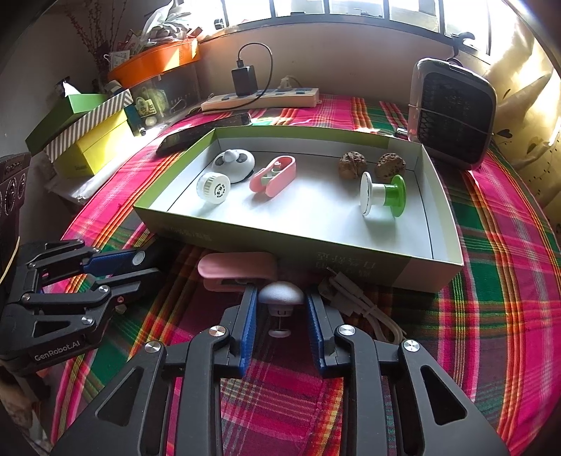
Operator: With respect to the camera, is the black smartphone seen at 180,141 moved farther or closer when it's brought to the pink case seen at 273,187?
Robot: closer
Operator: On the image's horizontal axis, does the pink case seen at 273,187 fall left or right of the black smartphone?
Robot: right
